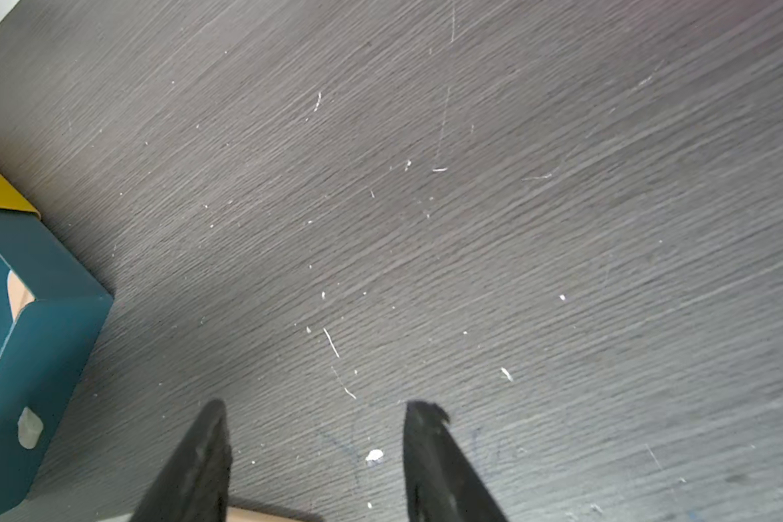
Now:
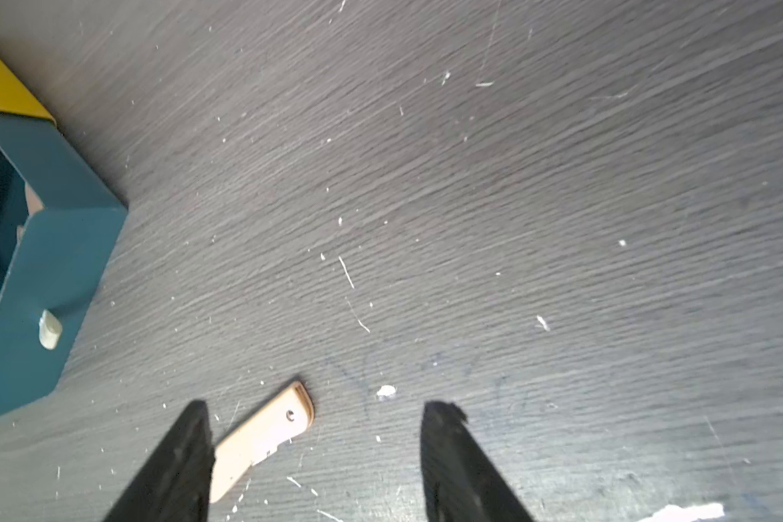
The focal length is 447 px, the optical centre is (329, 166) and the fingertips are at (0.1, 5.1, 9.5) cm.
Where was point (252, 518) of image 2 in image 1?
out of view
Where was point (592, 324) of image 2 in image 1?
[547, 370]
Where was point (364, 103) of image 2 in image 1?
[339, 188]
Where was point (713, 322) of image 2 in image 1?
[640, 359]
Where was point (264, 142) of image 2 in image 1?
[250, 226]
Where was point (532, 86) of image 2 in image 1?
[478, 170]
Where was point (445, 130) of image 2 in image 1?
[410, 209]
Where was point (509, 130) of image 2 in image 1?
[463, 207]
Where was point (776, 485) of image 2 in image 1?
[708, 499]
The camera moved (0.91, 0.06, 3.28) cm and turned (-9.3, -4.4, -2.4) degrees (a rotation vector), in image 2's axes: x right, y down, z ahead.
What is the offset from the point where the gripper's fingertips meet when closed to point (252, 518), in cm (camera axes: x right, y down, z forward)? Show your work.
Same point in image 1: out of view, so can't triangulate
Depth by eye ≈ 27.0 cm
Right of the camera ≈ -4.6 cm
Down from the camera ≈ 19.8 cm
From the fingertips = (right, down, depth) - fingertips = (-4.6, 19.8, 27.0) - (0.1, 5.1, 9.5) = (-4.7, 14.7, 17.5) cm
Between the fingers? no
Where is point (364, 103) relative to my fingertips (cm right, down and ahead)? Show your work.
Same point in image 1: (339, 188)
Lens distortion: small, but non-square pixels can throw off triangulation
Depth by eye ≈ 23.7 cm
Right of the camera ≈ 1.8 cm
Down from the camera ≈ -3.1 cm
From the fingertips = (right, down, depth) - fingertips = (1.8, -3.1, 23.7) - (0.1, 5.1, 9.5) = (1.7, -8.2, 14.2) cm
Between the fingers? no
